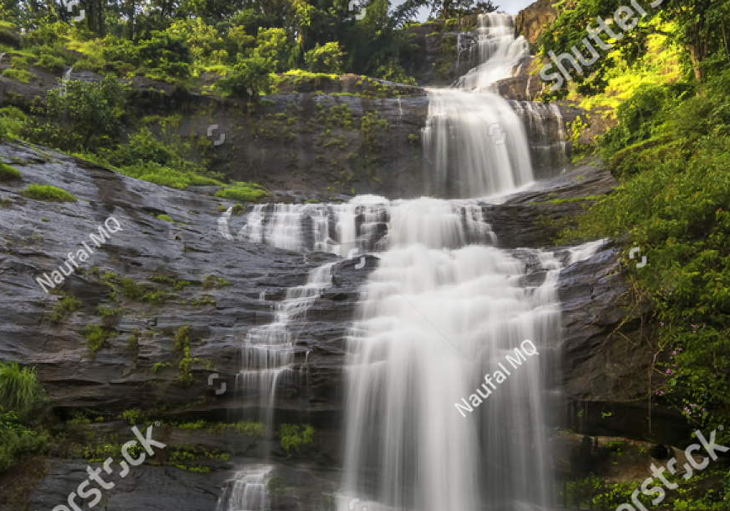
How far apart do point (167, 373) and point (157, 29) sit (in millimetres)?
23267

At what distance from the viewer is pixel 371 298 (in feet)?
40.5

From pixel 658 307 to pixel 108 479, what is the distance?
31.1 ft

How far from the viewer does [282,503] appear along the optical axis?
29.5 feet

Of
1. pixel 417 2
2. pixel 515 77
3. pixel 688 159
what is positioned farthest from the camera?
pixel 417 2

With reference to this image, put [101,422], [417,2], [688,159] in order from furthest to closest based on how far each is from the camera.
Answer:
[417,2]
[688,159]
[101,422]

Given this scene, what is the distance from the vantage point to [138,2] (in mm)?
34696

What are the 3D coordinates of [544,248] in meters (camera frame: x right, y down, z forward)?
(4.55, -0.14, 14.60)

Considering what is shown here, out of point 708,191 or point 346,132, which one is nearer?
point 708,191

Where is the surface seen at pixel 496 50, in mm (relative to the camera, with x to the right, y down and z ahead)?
(8703, -13618, 38853)

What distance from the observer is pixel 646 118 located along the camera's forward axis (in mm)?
17798

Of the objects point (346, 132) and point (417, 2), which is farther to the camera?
point (417, 2)

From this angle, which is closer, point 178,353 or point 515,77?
point 178,353

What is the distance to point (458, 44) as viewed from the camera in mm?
40515

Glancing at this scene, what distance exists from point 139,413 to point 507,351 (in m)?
6.84

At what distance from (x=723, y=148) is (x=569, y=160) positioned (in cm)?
1315

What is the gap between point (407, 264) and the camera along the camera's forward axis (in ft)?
46.1

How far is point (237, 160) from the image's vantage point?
81.9ft

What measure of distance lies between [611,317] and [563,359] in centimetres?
114

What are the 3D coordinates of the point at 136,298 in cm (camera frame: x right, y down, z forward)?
(-473, 90, 1157)

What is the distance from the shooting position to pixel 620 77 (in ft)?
83.5

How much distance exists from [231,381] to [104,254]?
4517mm

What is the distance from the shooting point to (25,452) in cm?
839
